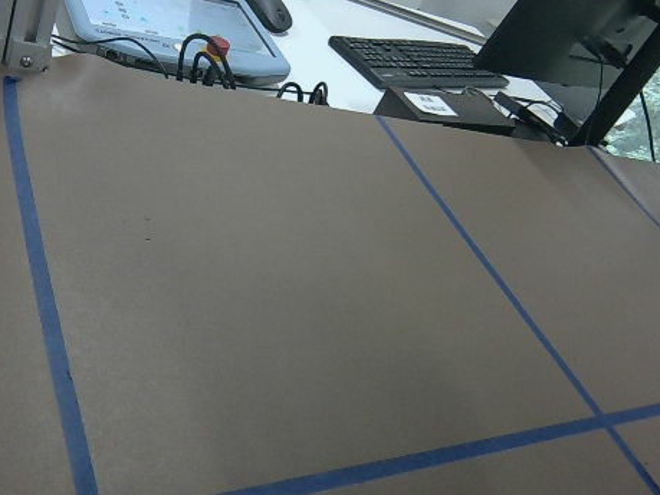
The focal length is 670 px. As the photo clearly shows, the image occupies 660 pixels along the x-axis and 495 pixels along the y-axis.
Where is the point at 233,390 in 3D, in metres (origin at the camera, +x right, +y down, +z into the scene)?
(-0.056, 0.083, 0.388)

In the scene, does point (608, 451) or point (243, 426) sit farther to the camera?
point (608, 451)

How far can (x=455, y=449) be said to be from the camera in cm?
43.7

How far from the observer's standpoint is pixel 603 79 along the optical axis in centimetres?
112.0

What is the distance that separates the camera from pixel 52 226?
1.356 ft

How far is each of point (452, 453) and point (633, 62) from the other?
2.728ft

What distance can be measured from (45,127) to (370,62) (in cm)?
74.0

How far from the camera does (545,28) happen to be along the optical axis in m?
0.94

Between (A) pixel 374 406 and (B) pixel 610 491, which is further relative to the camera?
(B) pixel 610 491

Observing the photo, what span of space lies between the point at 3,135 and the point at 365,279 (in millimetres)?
285

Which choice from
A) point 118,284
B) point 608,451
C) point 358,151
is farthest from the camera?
point 358,151

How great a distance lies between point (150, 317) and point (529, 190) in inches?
20.95

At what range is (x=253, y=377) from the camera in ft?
1.32

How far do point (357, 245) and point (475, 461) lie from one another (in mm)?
193

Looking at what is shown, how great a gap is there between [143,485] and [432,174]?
476mm

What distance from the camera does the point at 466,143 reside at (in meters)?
0.81

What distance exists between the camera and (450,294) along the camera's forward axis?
1.845 feet

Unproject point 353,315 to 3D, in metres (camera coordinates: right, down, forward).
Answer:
(0.016, 0.049, 0.486)

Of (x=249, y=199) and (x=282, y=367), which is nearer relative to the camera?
(x=282, y=367)

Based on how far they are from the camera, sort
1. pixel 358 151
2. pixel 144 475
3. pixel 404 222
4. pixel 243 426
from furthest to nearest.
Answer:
pixel 358 151
pixel 404 222
pixel 243 426
pixel 144 475

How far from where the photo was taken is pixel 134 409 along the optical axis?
1.148ft

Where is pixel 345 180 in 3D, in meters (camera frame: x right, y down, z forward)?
(0.015, -0.062, 0.619)

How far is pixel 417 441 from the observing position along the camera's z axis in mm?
427
